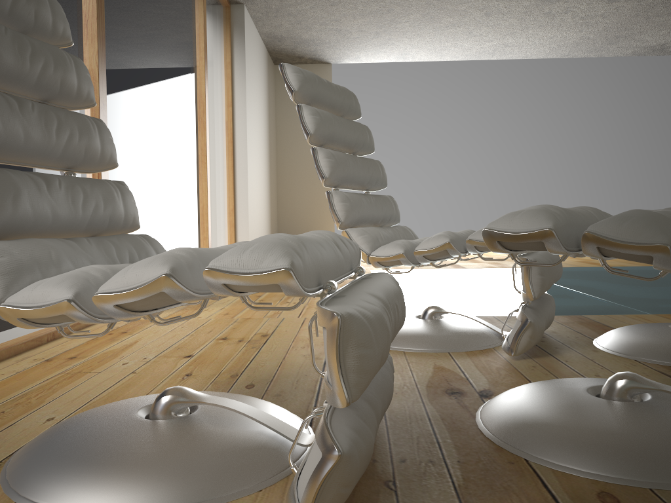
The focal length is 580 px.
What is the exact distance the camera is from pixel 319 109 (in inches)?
80.1

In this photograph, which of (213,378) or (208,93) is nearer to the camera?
(213,378)

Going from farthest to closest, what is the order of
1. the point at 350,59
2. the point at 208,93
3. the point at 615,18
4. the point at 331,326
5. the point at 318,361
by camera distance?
the point at 350,59, the point at 615,18, the point at 208,93, the point at 318,361, the point at 331,326

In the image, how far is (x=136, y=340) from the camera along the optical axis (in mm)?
2084

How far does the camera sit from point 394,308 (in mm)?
1016

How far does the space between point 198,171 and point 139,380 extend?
2877mm

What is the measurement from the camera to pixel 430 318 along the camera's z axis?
2044mm

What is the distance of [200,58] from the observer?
4346 millimetres

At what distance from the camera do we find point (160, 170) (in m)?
3.39

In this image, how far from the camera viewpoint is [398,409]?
1271 millimetres

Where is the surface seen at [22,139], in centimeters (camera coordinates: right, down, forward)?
(-58, -17, 107)

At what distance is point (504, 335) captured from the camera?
1794 mm

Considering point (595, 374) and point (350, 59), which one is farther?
point (350, 59)

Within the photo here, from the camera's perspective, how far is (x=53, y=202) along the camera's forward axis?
107 cm

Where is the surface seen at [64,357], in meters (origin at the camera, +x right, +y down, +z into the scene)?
(-0.85, 0.39, 1.82)

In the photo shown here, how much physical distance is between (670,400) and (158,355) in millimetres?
1399

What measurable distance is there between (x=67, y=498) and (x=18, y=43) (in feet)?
2.78

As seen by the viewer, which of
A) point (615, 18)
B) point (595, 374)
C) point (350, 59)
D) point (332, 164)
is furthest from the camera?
point (350, 59)

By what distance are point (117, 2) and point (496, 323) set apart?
230cm

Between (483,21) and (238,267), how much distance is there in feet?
19.3

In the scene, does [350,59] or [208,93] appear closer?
[208,93]

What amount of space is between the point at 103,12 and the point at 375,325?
2379 millimetres

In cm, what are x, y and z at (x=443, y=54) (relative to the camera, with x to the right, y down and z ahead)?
(133, -221, 715)
